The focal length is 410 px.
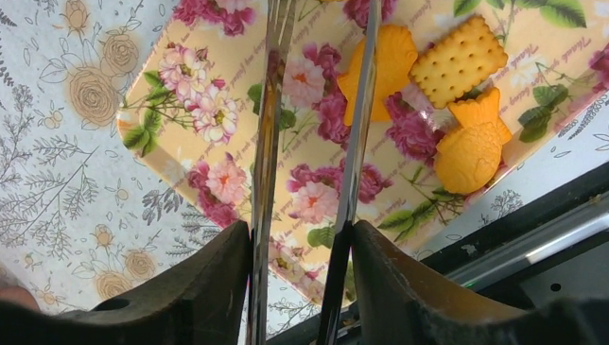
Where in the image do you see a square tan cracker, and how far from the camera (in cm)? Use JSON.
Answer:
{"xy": [459, 60], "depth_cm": 22.8}

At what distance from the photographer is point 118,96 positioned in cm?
29.3

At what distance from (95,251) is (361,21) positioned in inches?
11.18

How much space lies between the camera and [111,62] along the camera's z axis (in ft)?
0.937

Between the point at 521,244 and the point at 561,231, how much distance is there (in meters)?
0.025

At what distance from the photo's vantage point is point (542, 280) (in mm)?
265

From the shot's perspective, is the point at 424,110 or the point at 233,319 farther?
the point at 424,110

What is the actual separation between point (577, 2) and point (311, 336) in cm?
29.4

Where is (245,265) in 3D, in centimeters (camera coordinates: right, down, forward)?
(-1.9, 2.9, 12.8)

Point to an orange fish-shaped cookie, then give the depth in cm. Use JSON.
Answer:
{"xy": [390, 80], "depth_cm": 23.3}

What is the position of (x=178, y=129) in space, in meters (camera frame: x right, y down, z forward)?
(-0.089, -0.030, 0.288)

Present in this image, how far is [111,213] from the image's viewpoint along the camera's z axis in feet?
1.081

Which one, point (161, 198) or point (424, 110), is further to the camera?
point (161, 198)

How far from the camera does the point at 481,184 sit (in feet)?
0.794

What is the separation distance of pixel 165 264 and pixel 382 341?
0.929 ft

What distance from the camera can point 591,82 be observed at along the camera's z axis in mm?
222

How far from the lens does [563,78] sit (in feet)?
0.754

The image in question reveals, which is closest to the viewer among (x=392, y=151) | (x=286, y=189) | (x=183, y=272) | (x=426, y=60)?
(x=183, y=272)

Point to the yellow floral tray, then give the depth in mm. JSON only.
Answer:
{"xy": [210, 151], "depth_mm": 289}

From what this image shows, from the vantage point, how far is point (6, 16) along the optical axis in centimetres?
28.9
